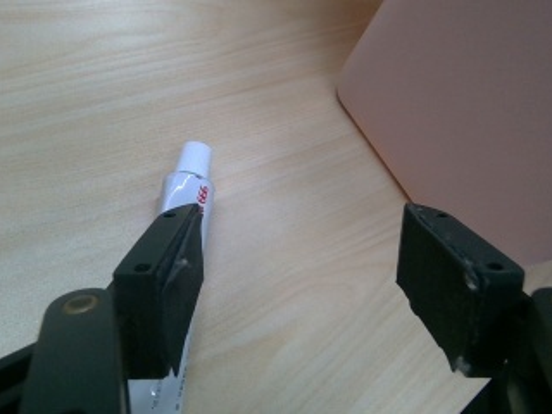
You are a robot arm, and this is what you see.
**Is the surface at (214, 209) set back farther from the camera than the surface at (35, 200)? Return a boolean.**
True

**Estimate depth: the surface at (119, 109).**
6.9 inches

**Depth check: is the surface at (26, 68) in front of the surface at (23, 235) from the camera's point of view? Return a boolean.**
False

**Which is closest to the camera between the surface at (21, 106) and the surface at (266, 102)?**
The surface at (21, 106)

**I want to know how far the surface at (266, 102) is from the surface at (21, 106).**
4.6 inches

